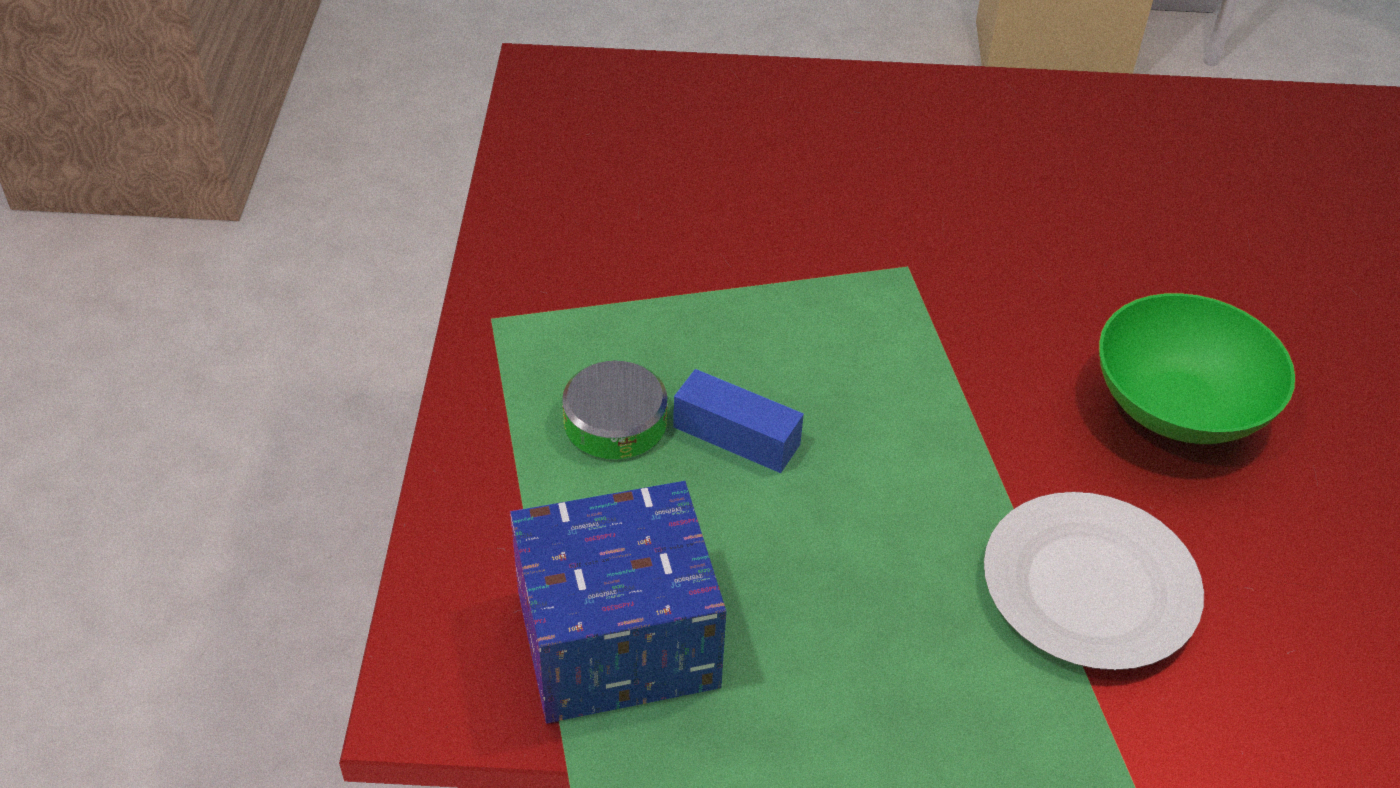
How far into the scene is the point at [856, 225], counting from the camera? roughly 4.8 ft
Guess how far the block located at [738, 420] is from the lens. roughly 4.1 ft
What depth does the camera see the bowl located at [1195, 368] at? roughly 4.4 ft
Depth to the plate located at [1094, 580], please. roughly 3.9 ft
